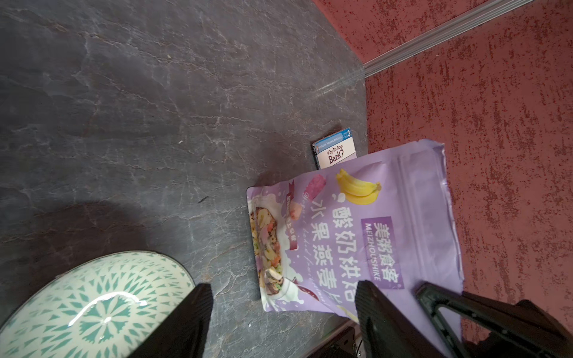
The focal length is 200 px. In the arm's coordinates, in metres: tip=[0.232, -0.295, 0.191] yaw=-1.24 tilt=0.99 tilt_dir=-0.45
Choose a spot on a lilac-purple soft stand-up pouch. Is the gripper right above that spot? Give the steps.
Lilac-purple soft stand-up pouch: at (347, 224)
Where the gripper would land: (162, 248)
Offset right in the picture ≈ 0.110 m
Offset up in the picture ≈ 0.025 m
Picture right, in the arm's axes = (cos(yaw), sin(yaw)) = (cos(-1.24), sin(-1.24)) = (0.325, -0.946)
Picture up, in the arm's axes = (-sin(yaw), cos(yaw)) = (0.946, 0.325)
Move = offset right * picture right + offset up * picture up = 0.110 * (0.325, -0.946) + 0.025 * (0.946, 0.325) = (0.059, -0.096) m
New position = tip + move = (0.232, -0.295) + (0.059, -0.096) = (0.291, -0.391) m
Distance to move = sqrt(0.059^2 + (-0.096)^2) = 0.113 m
Lined up (within 0.02 m)? 0.113 >= 0.02, so no
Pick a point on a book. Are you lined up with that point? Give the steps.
Book: at (333, 149)
Where the gripper would land: (162, 248)
Offset right in the picture ≈ 0.338 m
Offset up in the picture ≈ 0.172 m
Picture right, in the arm's axes = (cos(yaw), sin(yaw)) = (cos(-1.24), sin(-1.24)) = (0.325, -0.946)
Picture up, in the arm's axes = (-sin(yaw), cos(yaw)) = (0.946, 0.325)
Move = offset right * picture right + offset up * picture up = 0.338 * (0.325, -0.946) + 0.172 * (0.946, 0.325) = (0.273, -0.264) m
New position = tip + move = (0.232, -0.295) + (0.273, -0.264) = (0.505, -0.559) m
Distance to move = sqrt(0.273^2 + (-0.264)^2) = 0.380 m
Lined up (within 0.02 m)? 0.380 >= 0.02, so no
